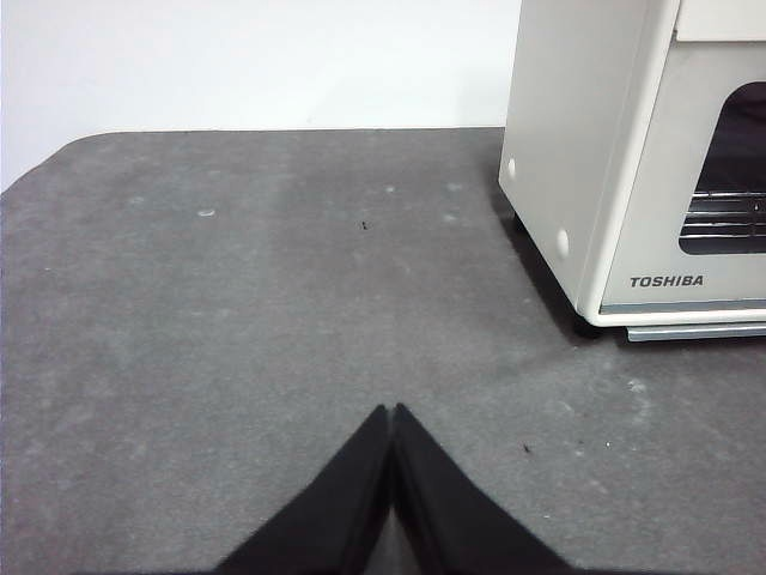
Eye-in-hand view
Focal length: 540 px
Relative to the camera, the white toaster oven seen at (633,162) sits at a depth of 25.8 cm.
